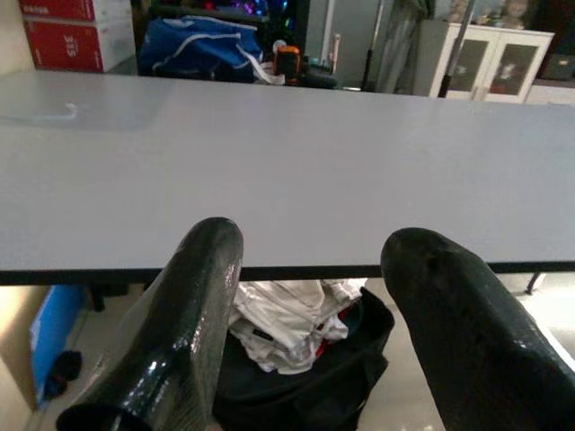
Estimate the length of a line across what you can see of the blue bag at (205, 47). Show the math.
True size ≈ 30.4 cm
Endpoints: (144, 43), (261, 52)
Apparent size = sqrt((261 - 144)^2 + (52 - 43)^2) = 117 px
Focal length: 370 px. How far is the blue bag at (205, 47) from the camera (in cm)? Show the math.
Distance from the camera = focal length * true size / apparent size = 370 * 30.4 / 117 = 96.1 cm
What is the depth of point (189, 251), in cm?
7.8
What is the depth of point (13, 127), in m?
0.461
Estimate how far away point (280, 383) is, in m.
0.777
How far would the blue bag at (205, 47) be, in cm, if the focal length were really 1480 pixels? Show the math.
Distance from the camera = focal length * true size / apparent size = 1480 * 30.4 / 117 = 384.5 cm
